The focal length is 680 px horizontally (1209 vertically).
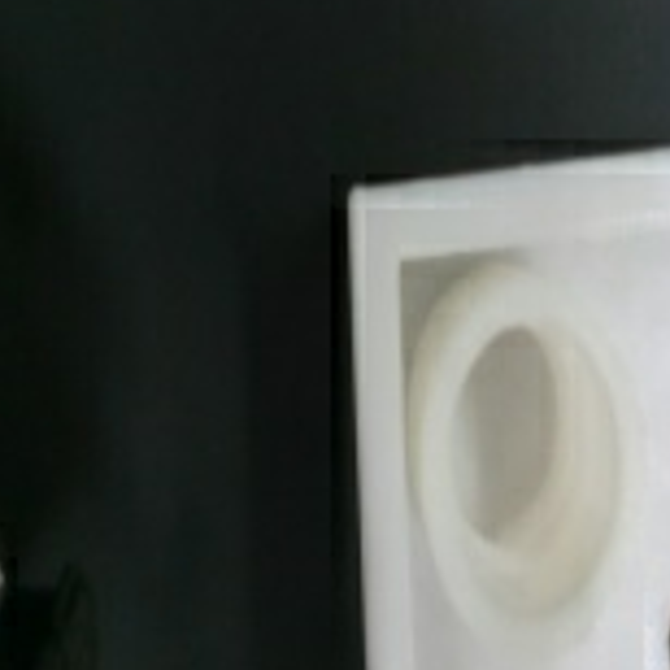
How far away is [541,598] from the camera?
117mm

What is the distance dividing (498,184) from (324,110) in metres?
0.034

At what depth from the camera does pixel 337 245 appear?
13.1 centimetres

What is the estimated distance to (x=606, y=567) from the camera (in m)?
0.116

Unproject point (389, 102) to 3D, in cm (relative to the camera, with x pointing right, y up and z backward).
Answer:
(1.0, 2.5, -13.0)

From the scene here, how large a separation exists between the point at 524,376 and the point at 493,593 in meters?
0.027

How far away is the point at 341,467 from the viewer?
0.440ft

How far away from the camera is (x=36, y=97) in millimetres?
131

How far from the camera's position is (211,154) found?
13.1 cm

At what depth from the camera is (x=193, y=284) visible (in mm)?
132

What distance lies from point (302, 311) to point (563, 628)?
5.6 centimetres

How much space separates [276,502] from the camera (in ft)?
0.442

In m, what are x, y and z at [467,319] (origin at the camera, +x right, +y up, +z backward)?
(0.023, 0.002, -0.121)

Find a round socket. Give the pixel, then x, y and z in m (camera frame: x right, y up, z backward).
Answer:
(519, 445), at (0.035, -0.012, -0.132)

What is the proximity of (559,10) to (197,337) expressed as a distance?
0.077 meters
